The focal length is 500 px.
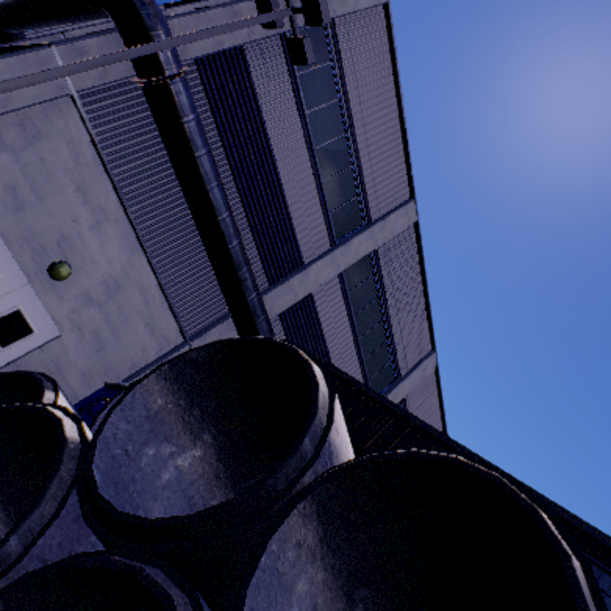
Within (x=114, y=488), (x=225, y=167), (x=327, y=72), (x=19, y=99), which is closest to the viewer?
(x=114, y=488)

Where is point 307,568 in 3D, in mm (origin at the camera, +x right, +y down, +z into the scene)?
(43, 1771, 3671)

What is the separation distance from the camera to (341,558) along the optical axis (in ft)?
12.9

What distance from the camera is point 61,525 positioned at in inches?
159

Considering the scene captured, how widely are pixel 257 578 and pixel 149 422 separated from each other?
2217 millimetres

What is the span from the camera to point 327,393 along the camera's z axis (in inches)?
167

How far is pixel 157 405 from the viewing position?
501 cm

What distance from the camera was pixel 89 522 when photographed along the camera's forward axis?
3.90 m

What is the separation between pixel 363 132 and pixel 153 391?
1374 centimetres

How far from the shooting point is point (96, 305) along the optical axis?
517 inches

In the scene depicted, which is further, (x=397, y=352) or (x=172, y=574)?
(x=397, y=352)

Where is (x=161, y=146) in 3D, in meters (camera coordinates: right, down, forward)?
(-3.51, -4.03, 12.62)

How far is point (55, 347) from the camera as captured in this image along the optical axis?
12922 millimetres

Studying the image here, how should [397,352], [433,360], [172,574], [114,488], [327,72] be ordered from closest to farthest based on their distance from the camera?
[172,574]
[114,488]
[327,72]
[397,352]
[433,360]

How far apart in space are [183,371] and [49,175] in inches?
334

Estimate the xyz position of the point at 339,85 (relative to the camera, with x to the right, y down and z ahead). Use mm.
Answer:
(1128, -7028, 15172)

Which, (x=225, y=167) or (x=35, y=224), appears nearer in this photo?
(x=35, y=224)

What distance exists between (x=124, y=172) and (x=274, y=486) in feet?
34.8

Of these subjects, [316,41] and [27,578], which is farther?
[316,41]

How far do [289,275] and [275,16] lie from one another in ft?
25.9

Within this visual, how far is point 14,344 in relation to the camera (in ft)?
40.8

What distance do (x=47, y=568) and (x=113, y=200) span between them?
10.2m

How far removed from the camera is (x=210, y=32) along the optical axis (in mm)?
10268
